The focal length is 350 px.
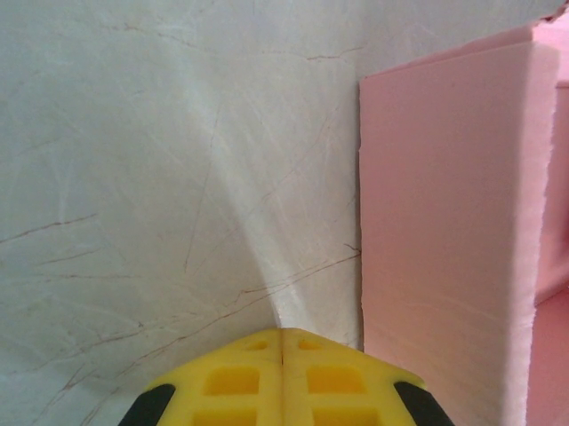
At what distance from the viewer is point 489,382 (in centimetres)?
6.8

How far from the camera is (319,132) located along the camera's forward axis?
82 millimetres

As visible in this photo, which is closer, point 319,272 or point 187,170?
point 187,170

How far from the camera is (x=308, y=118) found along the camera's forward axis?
8.0 cm

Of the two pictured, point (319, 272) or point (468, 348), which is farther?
point (319, 272)

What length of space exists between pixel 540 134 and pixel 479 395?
0.05m

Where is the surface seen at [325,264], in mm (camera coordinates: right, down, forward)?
(12, 13, 93)

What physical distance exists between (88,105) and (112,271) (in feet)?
0.10

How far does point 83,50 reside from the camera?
0.06m

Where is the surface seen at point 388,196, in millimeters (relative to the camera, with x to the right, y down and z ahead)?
(25, -4, 80)

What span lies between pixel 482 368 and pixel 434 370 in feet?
0.04

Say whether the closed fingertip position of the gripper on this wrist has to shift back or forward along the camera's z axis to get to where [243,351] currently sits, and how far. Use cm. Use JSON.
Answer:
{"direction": "back", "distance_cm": 1.8}

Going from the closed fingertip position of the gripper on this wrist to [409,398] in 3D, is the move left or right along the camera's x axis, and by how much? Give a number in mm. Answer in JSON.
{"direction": "right", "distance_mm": 21}

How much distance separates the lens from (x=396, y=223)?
80mm

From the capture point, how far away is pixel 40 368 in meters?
0.06

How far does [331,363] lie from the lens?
0.07 meters

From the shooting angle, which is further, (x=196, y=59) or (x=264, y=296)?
(x=264, y=296)

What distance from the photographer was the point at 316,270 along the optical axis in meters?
0.09

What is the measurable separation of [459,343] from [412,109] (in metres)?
0.05

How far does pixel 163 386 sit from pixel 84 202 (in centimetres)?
3.6

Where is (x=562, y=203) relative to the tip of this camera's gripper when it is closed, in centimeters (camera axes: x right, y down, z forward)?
(12.3, -4.0, 5.8)

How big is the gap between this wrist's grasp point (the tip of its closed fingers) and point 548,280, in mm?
140

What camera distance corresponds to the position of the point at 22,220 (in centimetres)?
5.7

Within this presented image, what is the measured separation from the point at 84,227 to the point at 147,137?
0.02 m

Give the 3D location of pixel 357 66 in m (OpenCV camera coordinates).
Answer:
(0.019, -0.036, 0.083)
